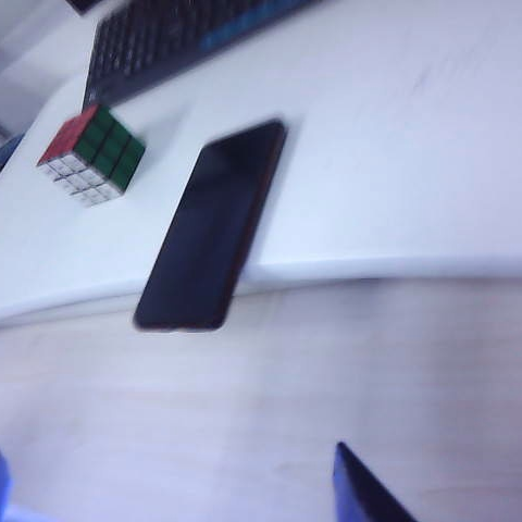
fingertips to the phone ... 0.218 m
